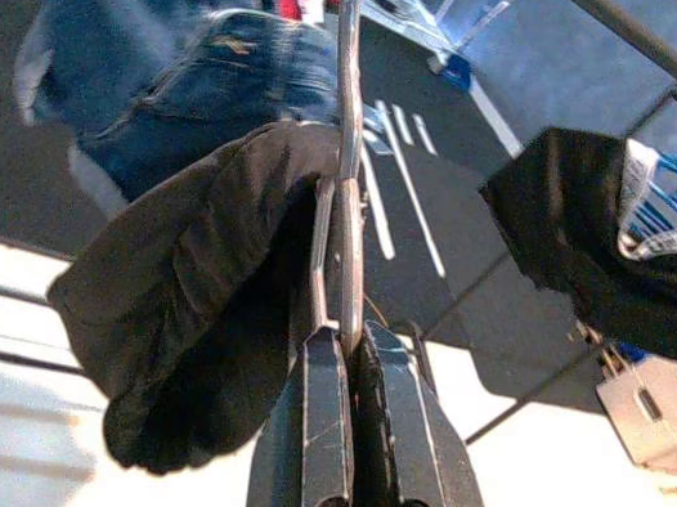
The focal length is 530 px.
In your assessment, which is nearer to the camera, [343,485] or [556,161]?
[343,485]

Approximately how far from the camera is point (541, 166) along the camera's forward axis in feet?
2.482

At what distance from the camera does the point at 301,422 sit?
0.239ft

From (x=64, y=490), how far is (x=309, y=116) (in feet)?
2.395

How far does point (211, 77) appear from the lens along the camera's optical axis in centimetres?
34.7

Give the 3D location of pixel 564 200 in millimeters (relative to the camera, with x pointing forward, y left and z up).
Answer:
(732, -310, 73)

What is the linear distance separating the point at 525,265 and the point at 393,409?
2.461 ft

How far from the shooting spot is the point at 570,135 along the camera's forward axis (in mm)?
734

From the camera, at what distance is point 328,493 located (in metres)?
0.063

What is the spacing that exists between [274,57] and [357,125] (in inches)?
9.82

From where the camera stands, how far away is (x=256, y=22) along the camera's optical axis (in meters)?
0.333

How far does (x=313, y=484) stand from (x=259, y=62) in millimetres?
321

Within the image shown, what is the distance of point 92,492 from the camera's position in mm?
783

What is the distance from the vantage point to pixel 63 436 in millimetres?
811

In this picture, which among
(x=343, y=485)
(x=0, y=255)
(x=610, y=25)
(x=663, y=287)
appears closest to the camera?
(x=343, y=485)

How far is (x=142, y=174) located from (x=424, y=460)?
373 millimetres

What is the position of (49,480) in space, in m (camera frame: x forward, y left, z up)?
(0.761, 0.439, -0.345)

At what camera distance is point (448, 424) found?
76mm

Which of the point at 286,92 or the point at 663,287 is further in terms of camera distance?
the point at 663,287

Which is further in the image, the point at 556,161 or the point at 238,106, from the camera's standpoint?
the point at 556,161

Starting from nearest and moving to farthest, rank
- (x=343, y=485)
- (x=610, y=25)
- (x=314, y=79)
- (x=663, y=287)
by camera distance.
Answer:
(x=343, y=485), (x=314, y=79), (x=610, y=25), (x=663, y=287)

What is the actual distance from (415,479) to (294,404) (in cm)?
2.0

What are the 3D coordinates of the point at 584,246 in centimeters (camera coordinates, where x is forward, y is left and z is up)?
(70.4, -32.6, 0.9)
